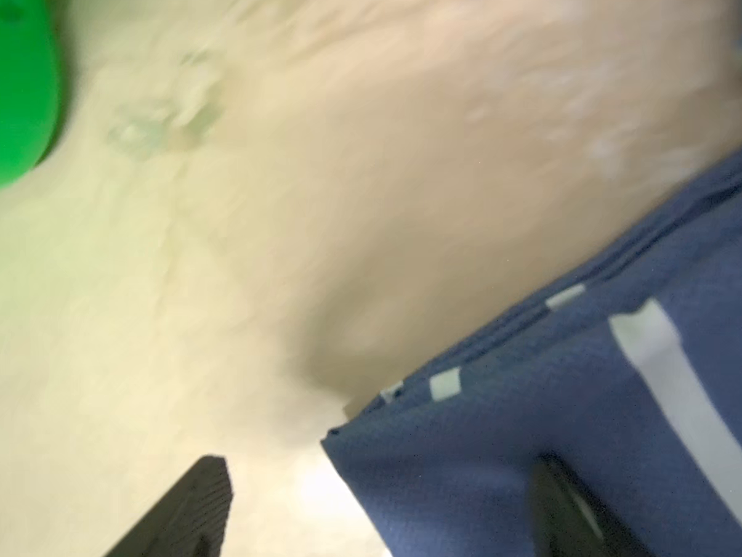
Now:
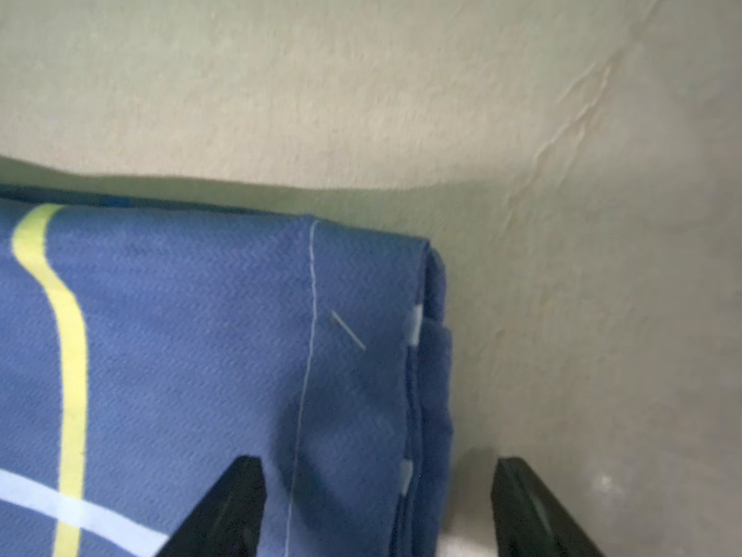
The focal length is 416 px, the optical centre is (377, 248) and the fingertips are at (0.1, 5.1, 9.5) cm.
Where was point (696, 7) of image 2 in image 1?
[197, 183]
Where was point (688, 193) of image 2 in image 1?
[238, 301]
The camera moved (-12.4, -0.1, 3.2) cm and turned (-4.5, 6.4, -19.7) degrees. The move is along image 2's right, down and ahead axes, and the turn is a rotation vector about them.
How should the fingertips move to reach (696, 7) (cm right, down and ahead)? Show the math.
Match in image 1: (197, 183)
Lens distortion: small
Without the rotation = (197, 183) rotated by (4.5, -6.4, 19.7) degrees = (177, 75)
Disparity in x = 177 − 696 = -519 px
Pixels from centre = 177 − 377 = -200 px
Depth = (focal length × move right − pixels from centre × move ahead) / disparity = (416 × (-12.4) − (-200) × 3.2) / (-519) = (-5158.4 − (-640)) / (-519) = -4518.4 / (-519) = 8.7 cm
Right of the camera ≈ 6.7 cm
Down from the camera ≈ -4.7 cm
From the fingertips = (right, down, depth) − fingertips = (6.7, -4.7, 8.7) − (0.1, 5.1, 9.5) = (6.6, -9.8, -0.8) cm
Between the fingers? no
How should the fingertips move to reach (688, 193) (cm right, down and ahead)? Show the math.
Match in image 1: (238, 301)
Lens distortion: small
Without the rotation = (238, 301) rotated by (4.5, -6.4, 19.7) degrees = (181, 210)
Disparity in x = 181 − 688 = -507 px
Pixels from centre = 181 − 377 = -196 px
Depth = (focal length × move right − pixels from centre × move ahead) / disparity = (416 × (-12.4) − (-196) × 3.2) / (-507) = (-5158.4 − (-627.2)) / (-507) = -4531.2 / (-507) = 8.9 cm
Right of the camera = (x − centre x) × depth / focal length = (688 − 377) × 8.9 / 416 = 6.7 cm
Down from the camera = (y − centre y) × depth / focal length = (193 − 248) × 8.9 / 416 = -1.2 cm
From the fingertips = (right, down, depth) − fingertips = (6.7, -1.2, 8.9) − (0.1, 5.1, 9.5) = (6.6, -6.3, -0.6) cm
Between the fingers? no
